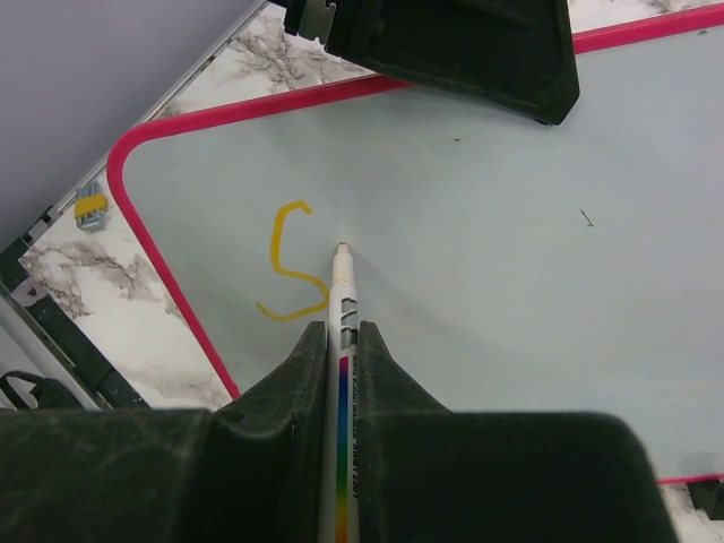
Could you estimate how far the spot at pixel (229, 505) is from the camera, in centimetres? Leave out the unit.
4.7
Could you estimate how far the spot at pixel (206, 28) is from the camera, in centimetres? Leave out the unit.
53.4
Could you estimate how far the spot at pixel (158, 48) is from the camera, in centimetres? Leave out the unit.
50.4
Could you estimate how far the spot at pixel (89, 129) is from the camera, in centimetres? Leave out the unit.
49.7
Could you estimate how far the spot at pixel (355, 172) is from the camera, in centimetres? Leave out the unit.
16.6
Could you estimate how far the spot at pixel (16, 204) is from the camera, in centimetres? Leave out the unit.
48.4
